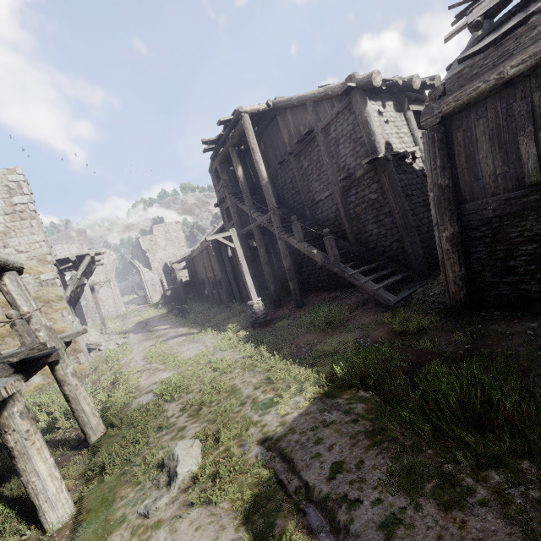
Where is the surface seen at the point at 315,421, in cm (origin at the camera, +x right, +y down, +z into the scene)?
(73, 244, 438)

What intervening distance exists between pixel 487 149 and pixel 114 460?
986 cm

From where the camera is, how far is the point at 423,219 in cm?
1069

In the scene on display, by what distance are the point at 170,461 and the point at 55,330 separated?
44.9 feet

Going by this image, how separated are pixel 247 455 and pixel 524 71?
326 inches

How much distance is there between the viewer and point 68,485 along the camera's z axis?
201 inches

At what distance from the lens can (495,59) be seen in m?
5.35

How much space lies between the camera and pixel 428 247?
10.5 metres

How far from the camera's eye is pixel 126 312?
36406mm

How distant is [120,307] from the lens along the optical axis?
36.7m

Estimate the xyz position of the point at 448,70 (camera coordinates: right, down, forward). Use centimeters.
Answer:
(497, -558, 755)

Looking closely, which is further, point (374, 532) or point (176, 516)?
point (176, 516)

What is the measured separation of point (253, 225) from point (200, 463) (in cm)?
1294

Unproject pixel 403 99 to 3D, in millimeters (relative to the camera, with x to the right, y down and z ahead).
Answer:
(5691, -7317, 11562)

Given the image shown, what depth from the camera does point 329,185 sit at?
12.9m

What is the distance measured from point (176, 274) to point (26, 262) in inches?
633

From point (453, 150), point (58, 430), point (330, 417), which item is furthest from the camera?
point (58, 430)

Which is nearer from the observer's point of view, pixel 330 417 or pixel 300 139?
pixel 330 417

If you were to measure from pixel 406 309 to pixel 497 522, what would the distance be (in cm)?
653

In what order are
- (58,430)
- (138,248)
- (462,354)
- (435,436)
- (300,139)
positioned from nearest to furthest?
(435,436) → (462,354) → (58,430) → (300,139) → (138,248)

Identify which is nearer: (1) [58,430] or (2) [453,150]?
(2) [453,150]

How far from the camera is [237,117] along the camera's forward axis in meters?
14.1

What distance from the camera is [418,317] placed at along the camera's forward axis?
714 cm
